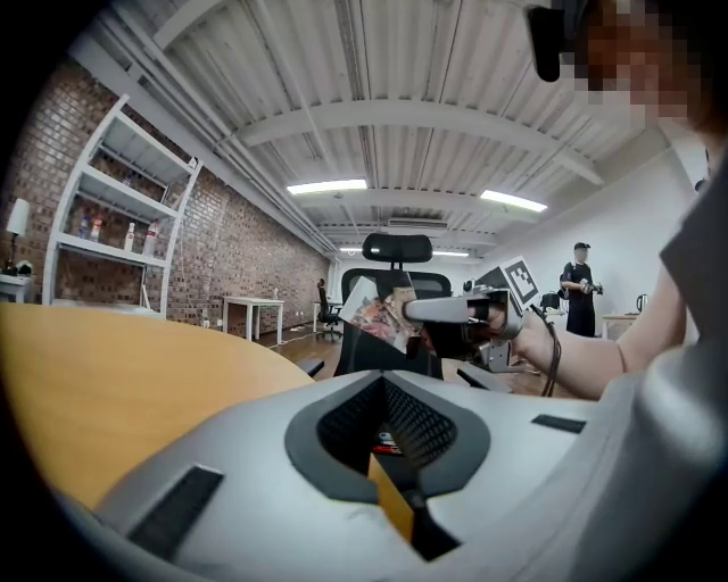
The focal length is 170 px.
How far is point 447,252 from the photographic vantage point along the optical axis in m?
4.932

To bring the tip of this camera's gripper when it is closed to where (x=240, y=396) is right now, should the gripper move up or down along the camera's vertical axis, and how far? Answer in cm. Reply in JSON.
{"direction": "down", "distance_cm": 8.2}

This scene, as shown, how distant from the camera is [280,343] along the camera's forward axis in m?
2.365

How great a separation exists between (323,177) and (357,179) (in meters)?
1.077

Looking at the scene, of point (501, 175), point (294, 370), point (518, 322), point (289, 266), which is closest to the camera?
point (518, 322)

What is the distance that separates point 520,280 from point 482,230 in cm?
522.7

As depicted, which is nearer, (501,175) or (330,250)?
(501,175)

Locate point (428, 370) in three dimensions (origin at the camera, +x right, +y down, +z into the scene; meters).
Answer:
(0.227, 0.361, 0.668)

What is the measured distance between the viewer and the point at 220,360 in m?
0.224

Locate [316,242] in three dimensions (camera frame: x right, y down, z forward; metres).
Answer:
(-1.542, -1.133, 4.411)

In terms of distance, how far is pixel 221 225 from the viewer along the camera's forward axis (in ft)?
5.829

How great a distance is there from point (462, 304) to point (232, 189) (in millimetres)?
3015

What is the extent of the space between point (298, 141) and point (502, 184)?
3.253 metres

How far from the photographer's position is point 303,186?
204.6 cm

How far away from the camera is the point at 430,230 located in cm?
403.0

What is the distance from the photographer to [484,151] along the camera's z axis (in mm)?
1755

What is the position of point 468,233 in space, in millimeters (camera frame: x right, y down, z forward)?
(2661, -1462, 4457)

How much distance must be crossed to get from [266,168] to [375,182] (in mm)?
1827

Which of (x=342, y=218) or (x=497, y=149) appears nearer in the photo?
(x=497, y=149)

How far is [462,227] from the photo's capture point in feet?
14.194

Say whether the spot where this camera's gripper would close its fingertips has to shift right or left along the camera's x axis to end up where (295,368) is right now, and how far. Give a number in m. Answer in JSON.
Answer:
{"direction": "left", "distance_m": 0.138}

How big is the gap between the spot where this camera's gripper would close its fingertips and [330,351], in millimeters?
2523

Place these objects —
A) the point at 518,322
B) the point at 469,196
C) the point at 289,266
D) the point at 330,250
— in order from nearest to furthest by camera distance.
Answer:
the point at 518,322
the point at 469,196
the point at 289,266
the point at 330,250

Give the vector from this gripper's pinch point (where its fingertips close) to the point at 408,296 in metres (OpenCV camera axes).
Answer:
(0.031, -0.041, 0.081)

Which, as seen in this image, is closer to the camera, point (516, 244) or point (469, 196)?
point (469, 196)

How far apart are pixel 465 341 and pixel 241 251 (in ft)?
9.724

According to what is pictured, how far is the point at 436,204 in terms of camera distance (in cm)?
295.6
